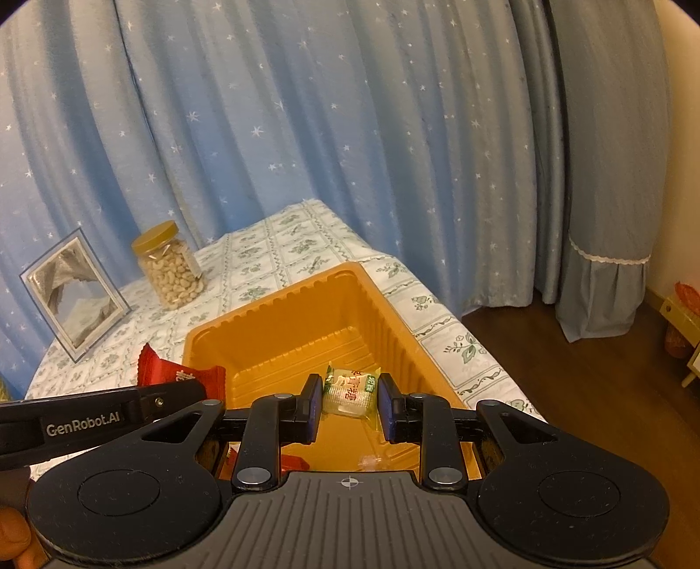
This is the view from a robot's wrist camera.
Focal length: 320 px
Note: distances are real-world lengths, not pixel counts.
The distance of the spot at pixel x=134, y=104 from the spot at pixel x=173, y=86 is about 10.7cm.
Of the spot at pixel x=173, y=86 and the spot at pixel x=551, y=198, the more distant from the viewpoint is the spot at pixel x=551, y=198.
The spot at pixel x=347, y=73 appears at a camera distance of 71.8cm.
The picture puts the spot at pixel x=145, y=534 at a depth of 3.5cm.
